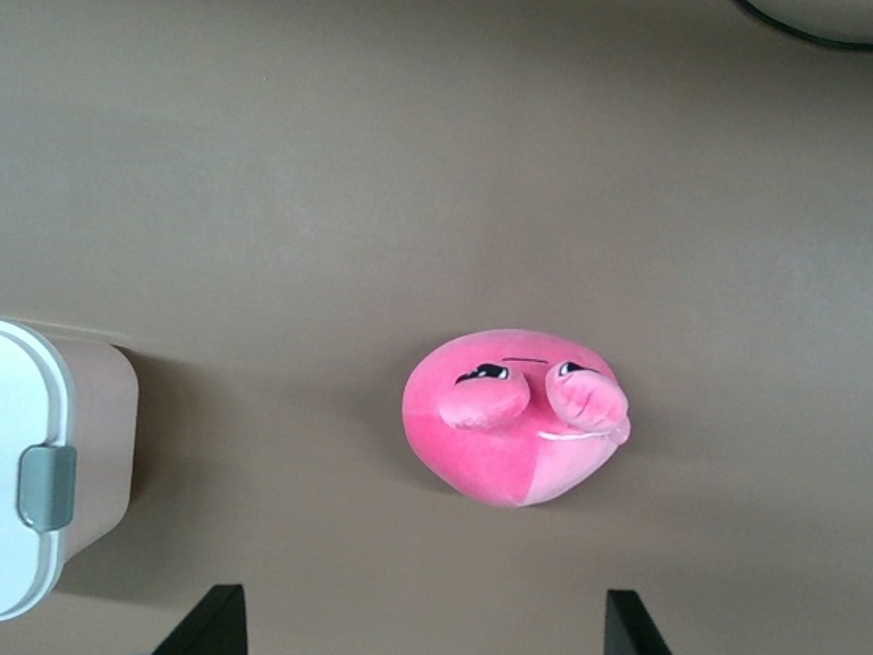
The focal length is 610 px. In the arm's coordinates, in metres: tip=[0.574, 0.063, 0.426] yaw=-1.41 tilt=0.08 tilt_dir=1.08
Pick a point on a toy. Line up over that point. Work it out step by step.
Toy: pixel (511, 412)
Going straight down, the gripper lands at: (477, 437)
Offset right in the picture ≈ 0.025 m
Offset up in the picture ≈ 0.022 m
Picture right, in the arm's axes = (cos(yaw), sin(yaw)) = (cos(-1.41), sin(-1.41)) = (0.160, -0.987)
Picture up, in the arm's axes = (-sin(yaw), cos(yaw)) = (0.987, 0.160)
Move = offset right × picture right + offset up × picture up = 0.025 × (0.160, -0.987) + 0.022 × (0.987, 0.160) = (0.026, -0.021) m
Target = tip + move = (0.574, 0.063) + (0.026, -0.021) = (0.600, 0.042) m
Length of the move = √(0.026² + (-0.021)²) = 0.033 m
Lined up before the move (within 0.02 m)? 0.033 ≥ 0.02, so no
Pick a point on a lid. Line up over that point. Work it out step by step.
Lid: pixel (16, 380)
Going straight down, the gripper lands at: (477, 437)
Offset right in the picture ≈ -0.337 m
Offset up in the picture ≈ 0.046 m
Picture right, in the arm's axes = (cos(yaw), sin(yaw)) = (cos(-1.41), sin(-1.41)) = (0.160, -0.987)
Picture up, in the arm's axes = (-sin(yaw), cos(yaw)) = (0.987, 0.160)
Move = offset right × picture right + offset up × picture up = -0.337 × (0.160, -0.987) + 0.046 × (0.987, 0.160) = (-0.009, 0.340) m
Target = tip + move = (0.574, 0.063) + (-0.009, 0.340) = (0.565, 0.403) m
Length of the move = √((-0.009)² + 0.340²) = 0.340 m
Lined up before the move (within 0.02 m)? 0.340 ≥ 0.02, so no
